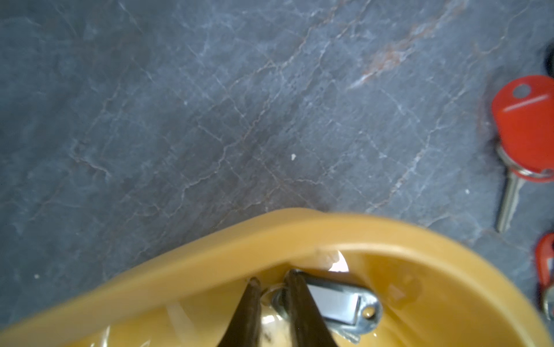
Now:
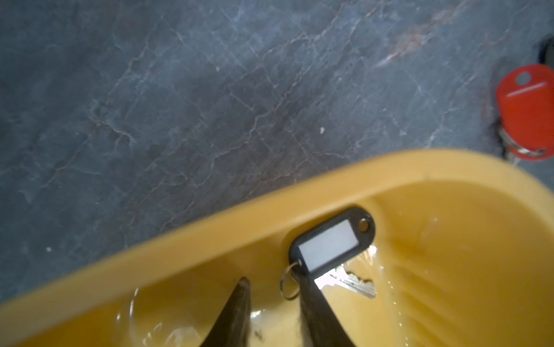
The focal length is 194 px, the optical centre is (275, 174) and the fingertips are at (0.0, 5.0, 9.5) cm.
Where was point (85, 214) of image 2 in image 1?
[68, 243]
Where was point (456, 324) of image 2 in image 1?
out of view
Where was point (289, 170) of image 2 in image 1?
[260, 198]
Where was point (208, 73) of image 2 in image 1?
[176, 108]
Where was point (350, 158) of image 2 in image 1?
[324, 184]
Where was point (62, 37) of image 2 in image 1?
[46, 84]
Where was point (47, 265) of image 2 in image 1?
[35, 291]
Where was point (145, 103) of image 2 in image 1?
[119, 139]
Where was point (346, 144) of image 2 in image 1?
[320, 169]
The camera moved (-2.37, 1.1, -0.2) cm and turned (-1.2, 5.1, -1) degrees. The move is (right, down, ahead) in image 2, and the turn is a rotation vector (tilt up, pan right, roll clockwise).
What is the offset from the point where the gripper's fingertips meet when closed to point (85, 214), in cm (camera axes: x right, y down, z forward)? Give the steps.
In image 1: (68, 243)
Lens distortion: small
With the camera's turn undone = (68, 243) rotated by (1.2, -5.1, 1) degrees = (28, 242)
Parallax in x = 28 - 85 = -57 px
Pixels from centre = 28 - 275 = -247 px
Depth = (focal length * move right - pixels from centre * move ahead) / parallax = (194 * (-2.37) - (-247) * (-0.2)) / (-57) = (-459.78 - 49.4) / (-57) = -509.18 / (-57) = 8.9 cm
Right of the camera ≈ -8.8 cm
Down from the camera ≈ 1.7 cm
Offset = (right, down, depth) - fingertips = (-8.8, 1.7, 8.9) - (0.0, 5.0, 9.5) = (-8.8, -3.3, -0.6) cm
Between the fingers? no
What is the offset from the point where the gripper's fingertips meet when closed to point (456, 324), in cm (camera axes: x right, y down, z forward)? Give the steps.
In image 1: out of view, so can't triangulate
Depth by eye ≈ 8.1 cm
Right of the camera ≈ 7.6 cm
Down from the camera ≈ 5.9 cm
Offset = (right, down, depth) - fingertips = (7.6, 5.9, 8.1) - (0.0, 5.0, 9.5) = (7.6, 0.9, -1.4) cm
Between the fingers? no
